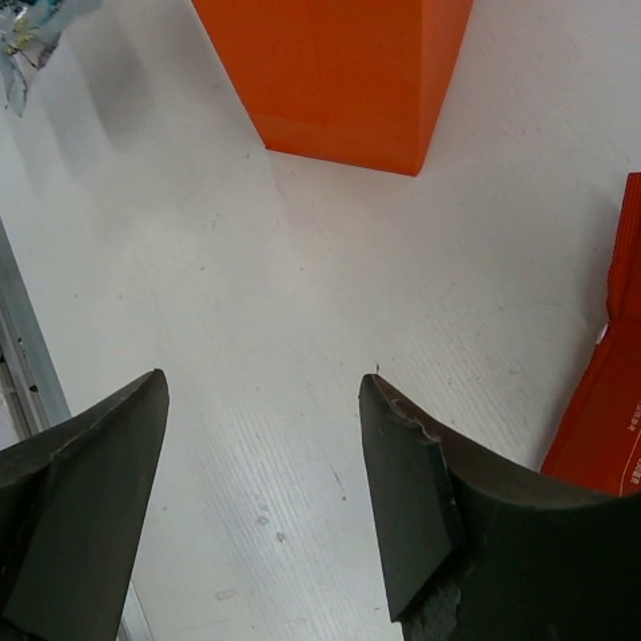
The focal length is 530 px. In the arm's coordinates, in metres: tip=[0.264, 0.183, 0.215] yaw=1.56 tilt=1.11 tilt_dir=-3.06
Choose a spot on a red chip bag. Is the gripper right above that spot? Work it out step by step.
Red chip bag: at (636, 426)
Where the gripper would land: (331, 418)
Gap right in the image ≈ 0.152 m
Gap up in the image ≈ -0.006 m
Image right, in the arm's axes = (cos(yaw), sin(yaw)) = (cos(1.56), sin(1.56)) = (0.011, 1.000)
Image up, in the arm's axes = (-sin(yaw), cos(yaw)) = (-1.000, 0.011)
Move = gap right * image right + gap up * image up = 0.152 * (0.011, 1.000) + (-0.006) * (-1.000, 0.011) = (0.008, 0.152) m
Target = tip + move = (0.264, 0.183) + (0.008, 0.152) = (0.272, 0.335) m
Distance to move = sqrt(0.008^2 + 0.152^2) = 0.152 m
Lined up (within 0.02 m)? 0.152 >= 0.02, so no
